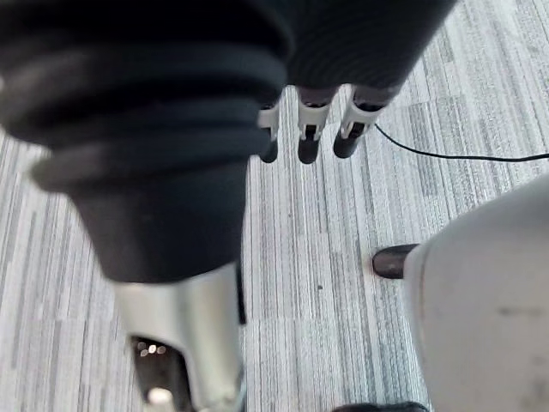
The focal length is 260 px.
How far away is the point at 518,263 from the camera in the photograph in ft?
0.475

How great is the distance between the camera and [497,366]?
15.1 cm

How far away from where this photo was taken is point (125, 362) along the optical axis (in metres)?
0.694

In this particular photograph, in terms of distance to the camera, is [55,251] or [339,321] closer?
[339,321]

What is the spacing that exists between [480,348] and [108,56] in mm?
237

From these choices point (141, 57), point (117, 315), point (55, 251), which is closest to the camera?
point (141, 57)

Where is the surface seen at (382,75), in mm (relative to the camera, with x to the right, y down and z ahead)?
(30, -36, 67)

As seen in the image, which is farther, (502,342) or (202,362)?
(502,342)

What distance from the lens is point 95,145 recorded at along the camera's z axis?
75mm

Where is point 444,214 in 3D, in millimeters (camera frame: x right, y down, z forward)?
(359, -4, 521)

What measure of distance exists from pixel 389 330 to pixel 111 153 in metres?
0.573

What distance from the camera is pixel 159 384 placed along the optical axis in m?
0.084

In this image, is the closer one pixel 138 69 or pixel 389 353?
pixel 138 69

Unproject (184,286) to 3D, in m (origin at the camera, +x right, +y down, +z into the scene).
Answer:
(-0.027, 0.023, 0.084)

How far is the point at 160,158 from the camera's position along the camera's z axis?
0.074 metres

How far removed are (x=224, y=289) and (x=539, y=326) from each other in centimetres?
16.7

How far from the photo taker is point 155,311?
8.4 centimetres

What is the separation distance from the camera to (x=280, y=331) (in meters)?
0.577

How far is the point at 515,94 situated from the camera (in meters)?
0.521

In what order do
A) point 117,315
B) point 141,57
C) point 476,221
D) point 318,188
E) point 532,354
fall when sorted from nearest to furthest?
point 141,57 < point 532,354 < point 476,221 < point 318,188 < point 117,315

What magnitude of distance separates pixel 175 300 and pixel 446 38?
809mm

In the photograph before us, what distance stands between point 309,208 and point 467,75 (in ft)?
1.479

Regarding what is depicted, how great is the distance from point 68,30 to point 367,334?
59.3 cm
